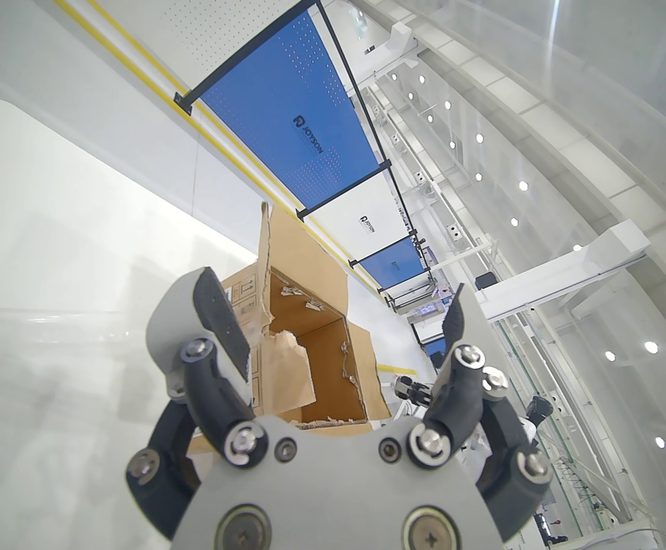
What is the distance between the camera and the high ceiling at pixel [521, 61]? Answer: 645.1 centimetres
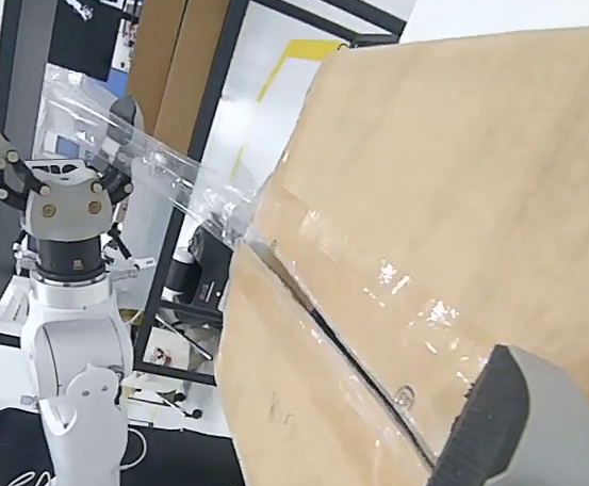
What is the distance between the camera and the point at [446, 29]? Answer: 55.3 centimetres
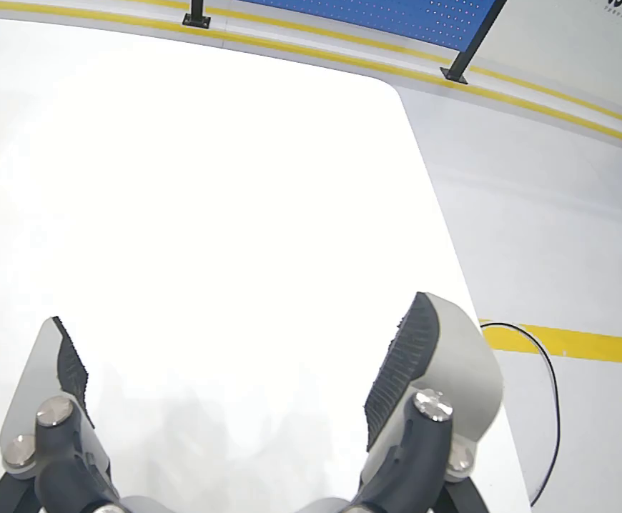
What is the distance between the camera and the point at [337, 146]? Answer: 35.1 centimetres
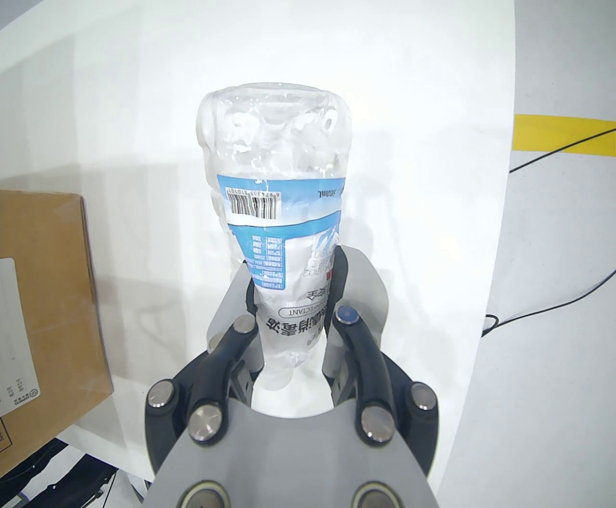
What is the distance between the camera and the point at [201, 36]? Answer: 17.1 centimetres
